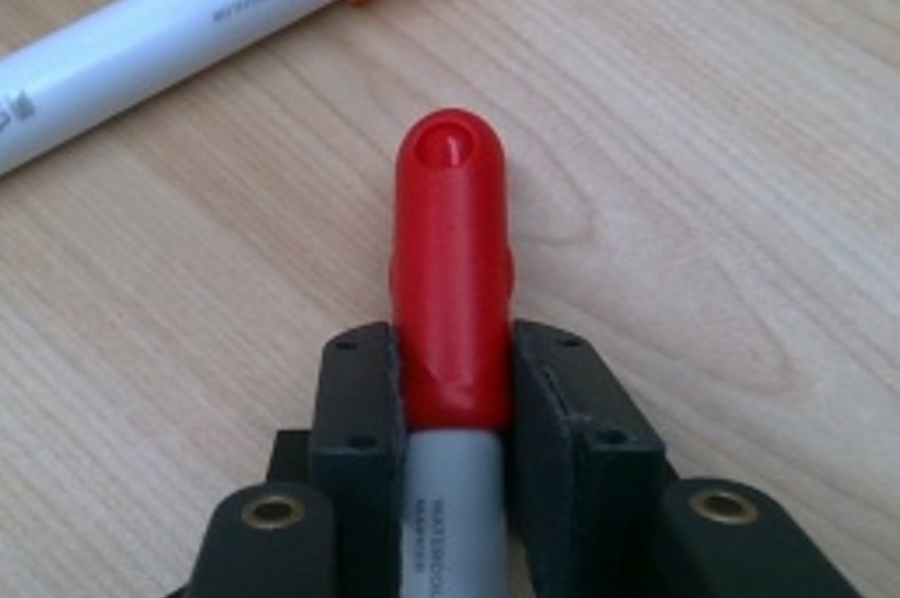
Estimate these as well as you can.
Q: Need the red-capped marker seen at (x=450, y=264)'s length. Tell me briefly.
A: 3.9 cm end to end.
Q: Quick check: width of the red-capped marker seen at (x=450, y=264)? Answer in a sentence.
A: I'd say 1.4 cm.
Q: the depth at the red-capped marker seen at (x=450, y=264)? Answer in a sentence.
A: It's roughly 9.0 cm from the lens.
